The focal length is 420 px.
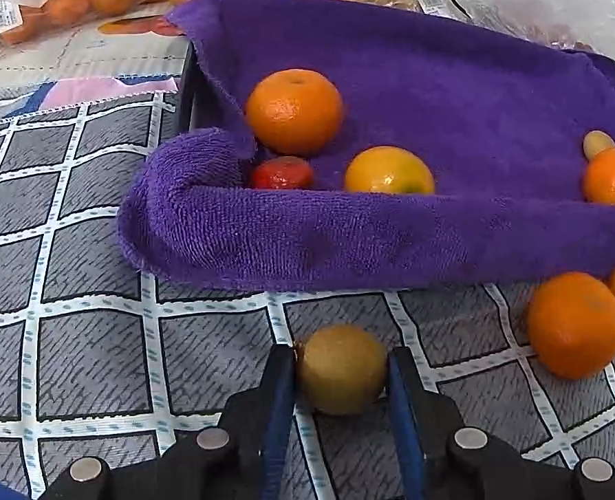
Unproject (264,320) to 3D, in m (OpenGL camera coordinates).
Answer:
(-0.014, -0.022, -0.133)

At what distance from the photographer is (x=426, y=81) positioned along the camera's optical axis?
10.16 inches

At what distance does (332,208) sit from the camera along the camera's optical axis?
0.122 metres

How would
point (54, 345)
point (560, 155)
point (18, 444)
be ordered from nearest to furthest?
point (18, 444), point (54, 345), point (560, 155)

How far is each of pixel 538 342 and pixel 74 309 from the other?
15.6cm

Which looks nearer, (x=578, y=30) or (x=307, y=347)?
(x=307, y=347)

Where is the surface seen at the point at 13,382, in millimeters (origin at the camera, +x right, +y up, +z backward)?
(-89, -39, -100)

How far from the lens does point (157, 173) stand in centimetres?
12.0

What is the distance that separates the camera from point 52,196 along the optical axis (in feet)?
0.498

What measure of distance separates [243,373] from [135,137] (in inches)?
4.62

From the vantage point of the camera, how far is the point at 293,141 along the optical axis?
0.563 ft

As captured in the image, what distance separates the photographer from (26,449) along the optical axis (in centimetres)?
9.0

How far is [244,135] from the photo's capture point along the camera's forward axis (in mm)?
173

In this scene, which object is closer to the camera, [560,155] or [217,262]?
[217,262]

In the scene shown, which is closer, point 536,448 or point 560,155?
point 536,448

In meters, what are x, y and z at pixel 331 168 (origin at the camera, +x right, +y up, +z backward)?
(0.010, 0.035, -0.180)

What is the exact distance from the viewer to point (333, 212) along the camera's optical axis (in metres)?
0.123

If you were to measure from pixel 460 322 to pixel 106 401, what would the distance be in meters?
0.119

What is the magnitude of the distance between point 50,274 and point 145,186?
4.6 centimetres

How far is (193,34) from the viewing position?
18.7cm

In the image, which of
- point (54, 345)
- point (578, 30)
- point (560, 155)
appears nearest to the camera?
point (54, 345)

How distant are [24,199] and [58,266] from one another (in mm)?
47
